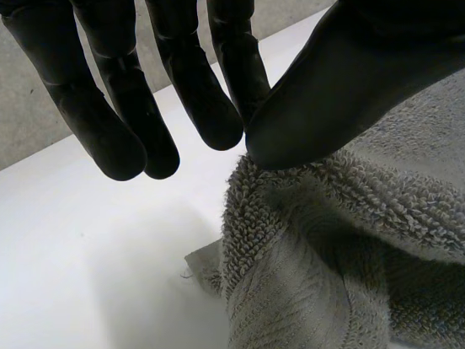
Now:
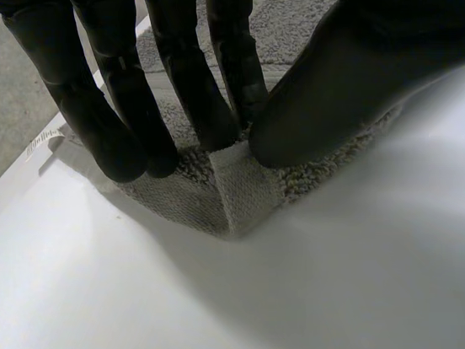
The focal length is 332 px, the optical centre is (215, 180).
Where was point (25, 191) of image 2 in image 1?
[34, 186]
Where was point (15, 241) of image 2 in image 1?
[16, 221]
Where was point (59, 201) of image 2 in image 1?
[54, 207]
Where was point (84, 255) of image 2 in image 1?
[55, 248]
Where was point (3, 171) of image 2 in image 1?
[22, 158]
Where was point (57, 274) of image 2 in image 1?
[36, 253]
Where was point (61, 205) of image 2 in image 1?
[54, 210]
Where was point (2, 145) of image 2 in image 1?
[29, 139]
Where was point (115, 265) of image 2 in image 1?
[69, 261]
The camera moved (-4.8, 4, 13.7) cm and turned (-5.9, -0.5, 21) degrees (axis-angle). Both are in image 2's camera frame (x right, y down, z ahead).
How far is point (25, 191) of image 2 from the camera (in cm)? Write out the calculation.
Same point in image 1: (34, 186)
Lens distortion: small
Corrected for the turn = (34, 186) rotated by (5.9, 0.5, -21) degrees = (47, 216)
Parallax in y = 216 − 191 = 25 px
Pixels from centre = 216 − 180 = 36 px
Depth = (focal length × move down − pixels from centre × move ahead) ÷ parallax = (332 × 4 − 36 × 13.7) ÷ 25 = (1328 − 493.2) ÷ 25 = 834.8 ÷ 25 = 33.4 cm
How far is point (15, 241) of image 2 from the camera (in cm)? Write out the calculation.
Same point in image 1: (16, 221)
Lens distortion: small
Corrected for the turn = (16, 221) rotated by (5.9, 0.5, -21) degrees = (44, 254)
Parallax in x = 44 − 15 = 29 px
Pixels from centre = 44 − 215 = -171 px
Depth = (focal length × move right − pixels from centre × move ahead) ÷ parallax = (332 × (-4.8) − (-171) × 13.7) ÷ 29 = (-1593.6 − (-2342.7)) ÷ 29 = 749.1 ÷ 29 = 25.8 cm
